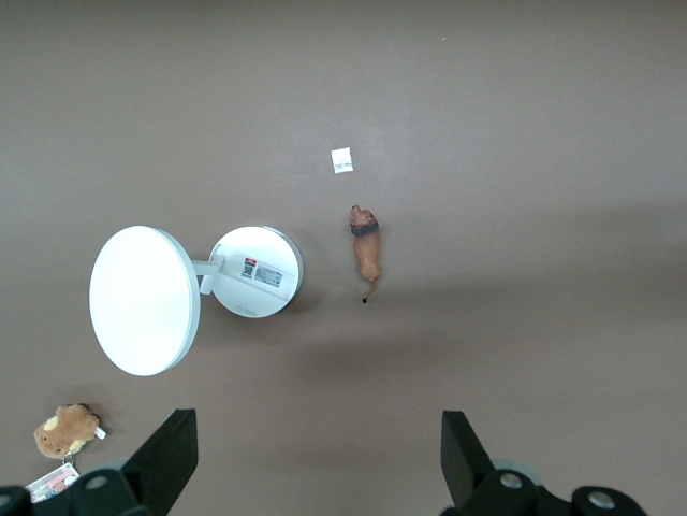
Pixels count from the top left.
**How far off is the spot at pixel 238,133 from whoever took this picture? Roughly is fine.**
21 inches

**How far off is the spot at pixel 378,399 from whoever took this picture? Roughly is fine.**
23 inches

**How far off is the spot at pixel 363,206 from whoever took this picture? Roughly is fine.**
21 inches

